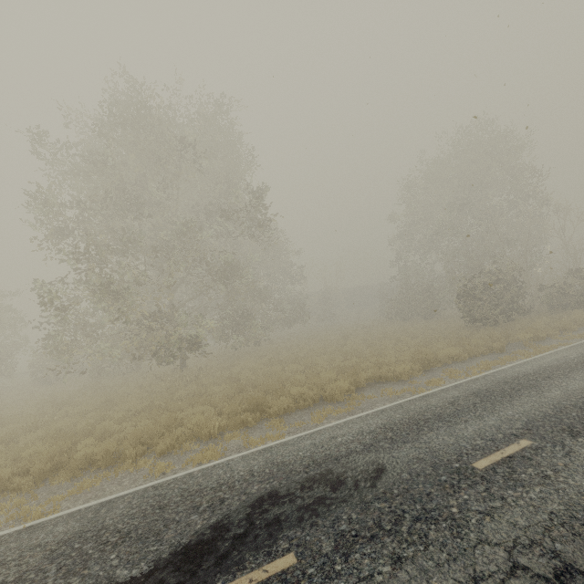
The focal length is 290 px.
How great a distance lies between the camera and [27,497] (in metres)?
6.96

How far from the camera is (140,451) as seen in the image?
324 inches

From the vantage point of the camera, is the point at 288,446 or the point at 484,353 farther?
the point at 484,353

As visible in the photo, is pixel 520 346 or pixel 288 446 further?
pixel 520 346

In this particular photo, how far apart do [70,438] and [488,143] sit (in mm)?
34318

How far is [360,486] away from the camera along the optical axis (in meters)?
5.11

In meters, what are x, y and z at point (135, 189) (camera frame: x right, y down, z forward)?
(-8.32, -5.46, 15.53)

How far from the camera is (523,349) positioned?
43.6 feet

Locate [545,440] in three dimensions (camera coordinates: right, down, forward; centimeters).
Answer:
(491, 287, 566)

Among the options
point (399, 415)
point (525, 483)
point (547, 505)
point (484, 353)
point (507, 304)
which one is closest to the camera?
point (547, 505)

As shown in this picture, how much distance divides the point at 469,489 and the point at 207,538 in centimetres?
415

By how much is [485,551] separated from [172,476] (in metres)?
6.03

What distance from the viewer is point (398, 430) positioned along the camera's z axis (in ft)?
23.1

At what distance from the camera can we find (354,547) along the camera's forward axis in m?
3.89

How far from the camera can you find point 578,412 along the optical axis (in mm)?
6504

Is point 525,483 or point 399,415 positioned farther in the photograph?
point 399,415

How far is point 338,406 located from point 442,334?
44.5 ft

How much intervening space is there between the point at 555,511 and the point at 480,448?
1722 mm

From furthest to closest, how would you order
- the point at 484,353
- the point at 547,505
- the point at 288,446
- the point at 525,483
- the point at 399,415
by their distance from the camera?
the point at 484,353
the point at 399,415
the point at 288,446
the point at 525,483
the point at 547,505

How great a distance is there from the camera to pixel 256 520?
4664mm

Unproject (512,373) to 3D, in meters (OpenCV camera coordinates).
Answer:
(7.51, 2.78, 9.95)

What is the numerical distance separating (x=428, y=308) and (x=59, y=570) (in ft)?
97.7

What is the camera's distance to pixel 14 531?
549 cm
